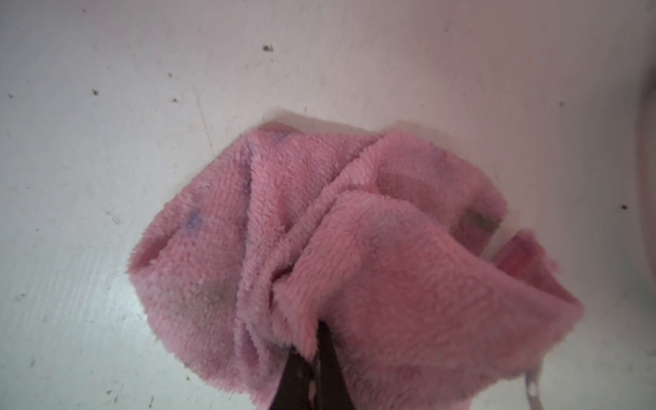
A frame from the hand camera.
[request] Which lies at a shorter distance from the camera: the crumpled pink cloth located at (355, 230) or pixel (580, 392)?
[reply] The crumpled pink cloth located at (355, 230)
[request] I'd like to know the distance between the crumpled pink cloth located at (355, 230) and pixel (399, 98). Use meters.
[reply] 0.063 meters
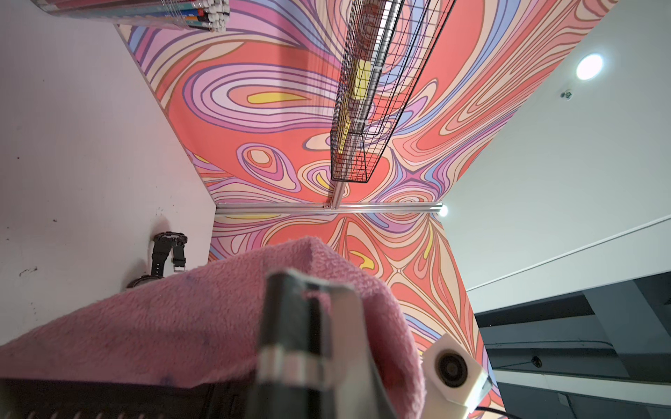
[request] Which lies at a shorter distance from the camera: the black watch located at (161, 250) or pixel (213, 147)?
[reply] The black watch located at (161, 250)
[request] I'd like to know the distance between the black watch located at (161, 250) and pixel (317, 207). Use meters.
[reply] 0.576 meters
